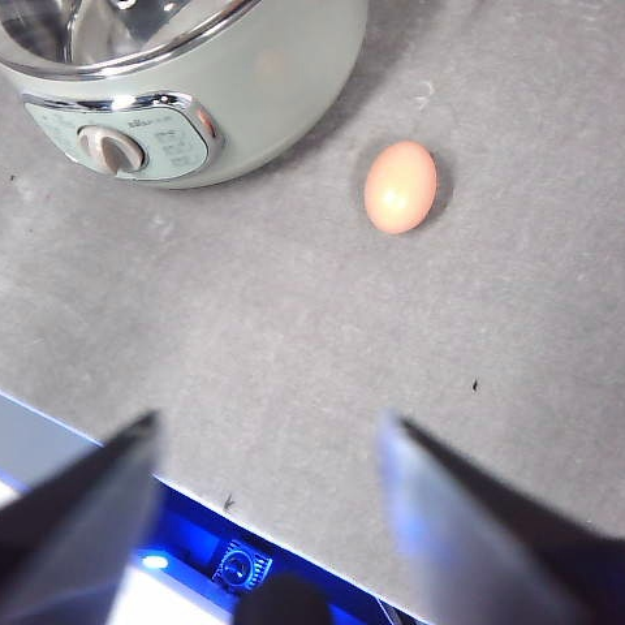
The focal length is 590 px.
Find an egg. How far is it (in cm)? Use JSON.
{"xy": [400, 186], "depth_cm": 35.0}
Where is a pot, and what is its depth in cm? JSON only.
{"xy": [263, 91], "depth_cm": 34.1}
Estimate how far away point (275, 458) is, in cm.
35.9
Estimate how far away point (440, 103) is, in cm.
40.3
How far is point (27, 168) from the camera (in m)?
0.484
